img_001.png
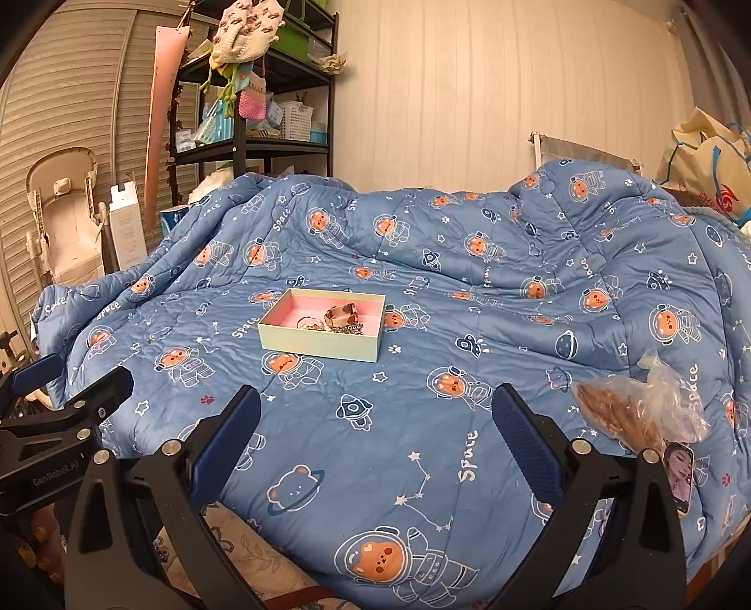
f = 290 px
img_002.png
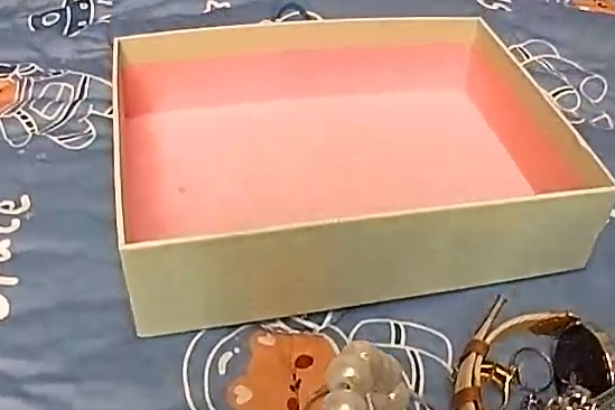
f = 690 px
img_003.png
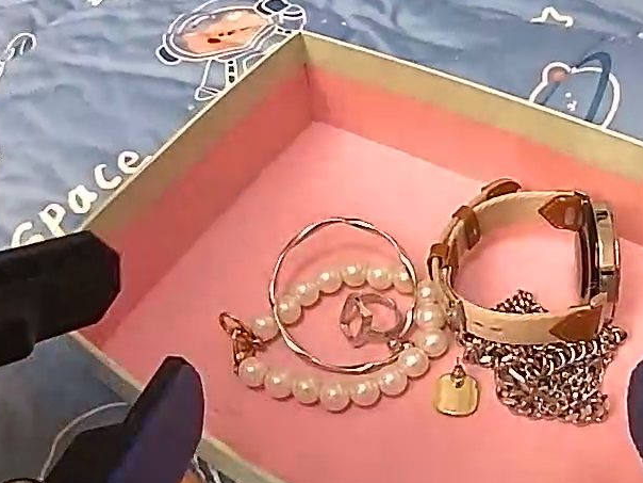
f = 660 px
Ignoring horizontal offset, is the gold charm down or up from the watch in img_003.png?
Down.

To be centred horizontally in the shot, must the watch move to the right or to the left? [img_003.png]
Left.

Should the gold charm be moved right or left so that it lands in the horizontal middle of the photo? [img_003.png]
Left.

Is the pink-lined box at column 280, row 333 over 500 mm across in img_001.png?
No.

